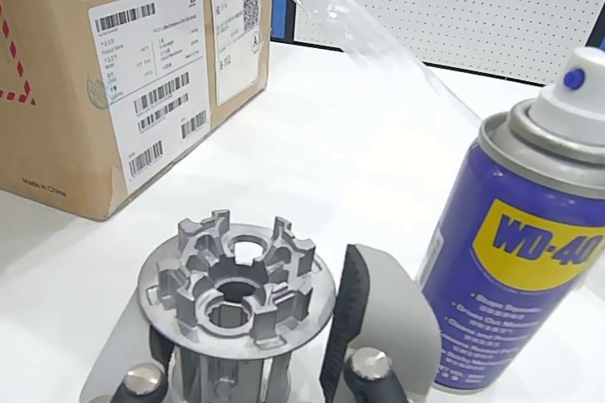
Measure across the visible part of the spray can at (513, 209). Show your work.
Real span: about 4.2 cm
Endpoints: (459, 173), (591, 262)
Span in the image = sqrt((591 - 459)^2 + (262 - 173)^2) = 159 px
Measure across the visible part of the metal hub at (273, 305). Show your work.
Real span: about 4.4 cm
Endpoints: (173, 343), (333, 283)
Span in the image = sqrt((333 - 173)^2 + (343 - 283)^2) = 171 px
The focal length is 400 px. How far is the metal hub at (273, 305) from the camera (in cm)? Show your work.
Distance = focal length * real span / span in the image = 400 * 4.4 / 171 = 10.3 cm
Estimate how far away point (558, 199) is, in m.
0.092
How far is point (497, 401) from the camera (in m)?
0.150
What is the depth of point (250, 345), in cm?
9.8
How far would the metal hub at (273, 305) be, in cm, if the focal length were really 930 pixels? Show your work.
Distance = focal length * real span / span in the image = 930 * 4.4 / 171 = 23.9 cm
